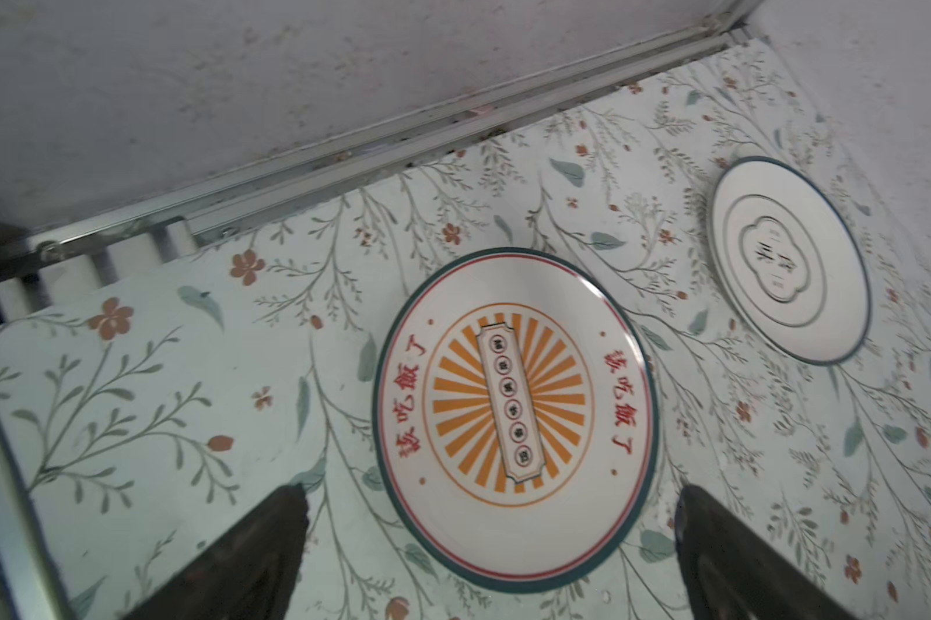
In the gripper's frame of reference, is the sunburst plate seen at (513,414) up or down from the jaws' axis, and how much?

0.085 m down

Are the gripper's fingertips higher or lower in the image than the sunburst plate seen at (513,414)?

Lower

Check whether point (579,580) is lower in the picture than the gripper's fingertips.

Yes

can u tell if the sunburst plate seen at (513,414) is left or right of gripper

Right

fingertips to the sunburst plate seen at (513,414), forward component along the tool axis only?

Roughly 0.115 m

